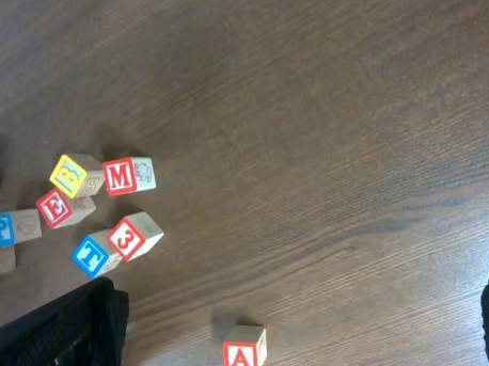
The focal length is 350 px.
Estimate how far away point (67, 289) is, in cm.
36.1
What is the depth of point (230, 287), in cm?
32.7
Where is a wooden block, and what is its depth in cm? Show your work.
Location: (14, 226)
Endpoints: (10, 211), (15, 244)
Size in the image = √((15 - 10)² + (244 - 211)²) = 33 px
Physical size ≈ 3.2 cm
Distance = focal length × physical size / size in the image = 350 × 3.2 / 33 = 33.9 cm
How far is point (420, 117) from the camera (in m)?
0.29
